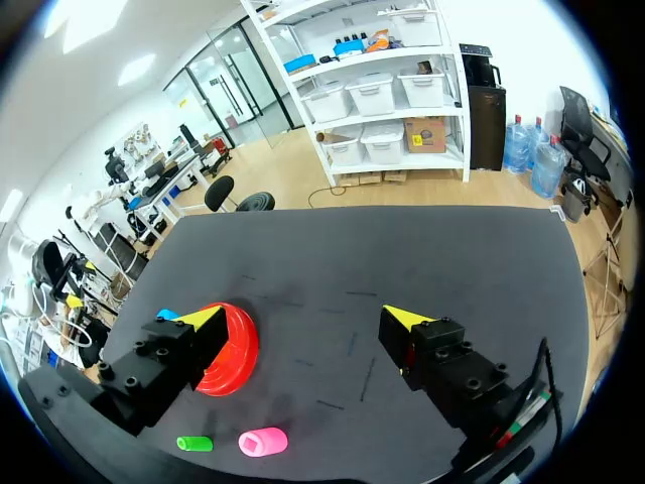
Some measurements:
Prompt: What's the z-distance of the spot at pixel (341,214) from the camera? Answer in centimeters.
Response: 41.5 cm

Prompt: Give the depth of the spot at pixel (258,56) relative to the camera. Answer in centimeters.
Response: 241.0 cm

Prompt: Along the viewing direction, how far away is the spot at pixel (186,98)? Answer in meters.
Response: 3.274 m

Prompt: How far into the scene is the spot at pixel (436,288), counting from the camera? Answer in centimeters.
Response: 24.3 cm

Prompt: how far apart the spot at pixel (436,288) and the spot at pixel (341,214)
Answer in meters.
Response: 0.233 m

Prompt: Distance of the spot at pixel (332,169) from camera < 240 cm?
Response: Yes

